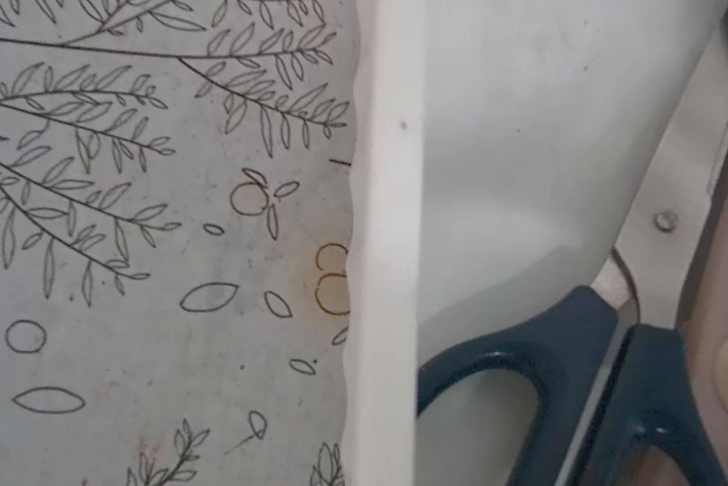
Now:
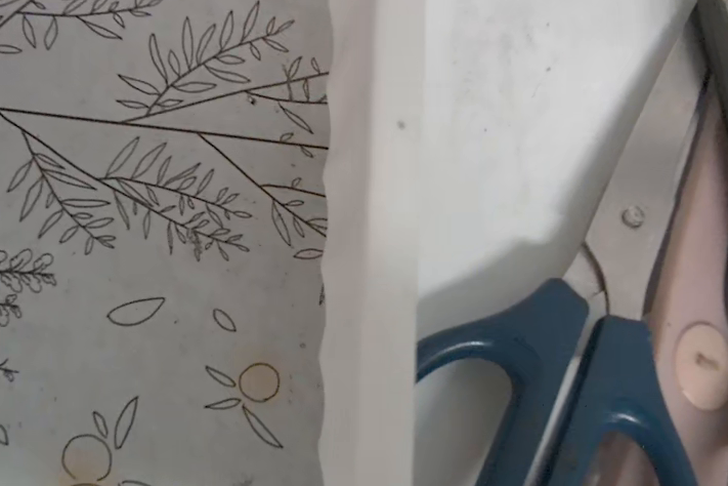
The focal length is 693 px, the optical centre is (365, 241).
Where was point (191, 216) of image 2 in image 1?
out of view
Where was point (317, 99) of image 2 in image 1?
out of view
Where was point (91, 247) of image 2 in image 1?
out of view
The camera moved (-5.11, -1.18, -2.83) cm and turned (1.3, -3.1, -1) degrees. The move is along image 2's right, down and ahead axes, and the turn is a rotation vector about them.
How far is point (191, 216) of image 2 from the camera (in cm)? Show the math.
In image 1: out of view, so can't triangulate
Depth by eye ≈ 14.4 cm
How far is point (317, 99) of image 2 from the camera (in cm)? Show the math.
In image 1: out of view, so can't triangulate
Depth by eye ≈ 15.0 cm
